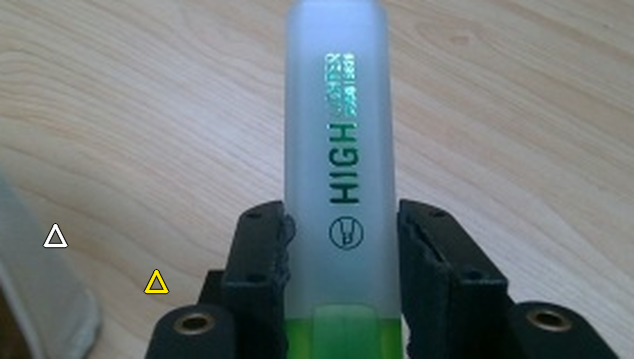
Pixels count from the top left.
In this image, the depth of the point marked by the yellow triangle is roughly 19 cm.
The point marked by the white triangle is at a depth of 20 cm.
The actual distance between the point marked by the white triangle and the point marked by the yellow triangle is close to 5 cm.
